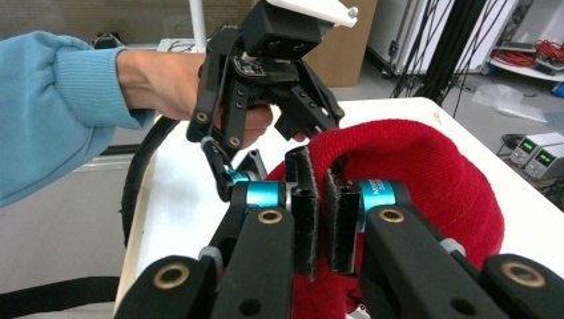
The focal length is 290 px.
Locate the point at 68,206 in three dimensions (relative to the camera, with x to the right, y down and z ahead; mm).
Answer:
(-872, 195, 1174)

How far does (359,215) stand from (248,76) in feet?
0.448

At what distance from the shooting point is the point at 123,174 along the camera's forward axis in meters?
1.324

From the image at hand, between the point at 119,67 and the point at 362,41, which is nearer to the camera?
the point at 119,67

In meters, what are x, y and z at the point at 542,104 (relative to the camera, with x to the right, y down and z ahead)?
(1.890, -0.398, 2.084)

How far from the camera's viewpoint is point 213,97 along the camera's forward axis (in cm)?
17.3

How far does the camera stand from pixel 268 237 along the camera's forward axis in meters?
0.063

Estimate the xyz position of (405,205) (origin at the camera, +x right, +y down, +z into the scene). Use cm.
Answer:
(3.5, 1.3, 8.1)

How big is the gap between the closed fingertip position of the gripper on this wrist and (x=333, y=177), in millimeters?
24

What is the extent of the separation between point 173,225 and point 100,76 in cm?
18.3

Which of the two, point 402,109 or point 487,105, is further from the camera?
point 487,105

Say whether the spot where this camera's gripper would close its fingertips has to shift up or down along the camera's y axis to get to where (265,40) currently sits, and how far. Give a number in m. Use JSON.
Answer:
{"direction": "up", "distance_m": 0.080}

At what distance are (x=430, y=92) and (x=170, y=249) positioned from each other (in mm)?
1393

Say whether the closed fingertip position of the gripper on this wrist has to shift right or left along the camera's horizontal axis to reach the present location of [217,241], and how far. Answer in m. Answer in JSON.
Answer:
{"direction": "left", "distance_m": 0.025}

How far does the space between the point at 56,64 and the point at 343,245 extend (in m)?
0.282

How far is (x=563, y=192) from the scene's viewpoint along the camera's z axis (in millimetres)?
1221

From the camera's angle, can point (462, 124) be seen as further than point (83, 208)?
Yes

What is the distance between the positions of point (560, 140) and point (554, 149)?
4.64 inches

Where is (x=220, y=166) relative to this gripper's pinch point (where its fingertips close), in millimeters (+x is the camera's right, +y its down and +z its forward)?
(-44, -2, 53)

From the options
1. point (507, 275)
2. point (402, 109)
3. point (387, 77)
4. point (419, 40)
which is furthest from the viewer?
point (387, 77)

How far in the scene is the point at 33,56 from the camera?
0.770 ft

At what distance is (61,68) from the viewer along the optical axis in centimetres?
24.2

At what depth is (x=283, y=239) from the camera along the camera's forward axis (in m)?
0.062

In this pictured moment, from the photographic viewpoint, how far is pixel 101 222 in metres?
1.126

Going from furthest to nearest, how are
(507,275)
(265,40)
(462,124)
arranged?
1. (462,124)
2. (265,40)
3. (507,275)

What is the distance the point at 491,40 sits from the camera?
80.24 inches

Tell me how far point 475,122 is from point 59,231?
2.275 m
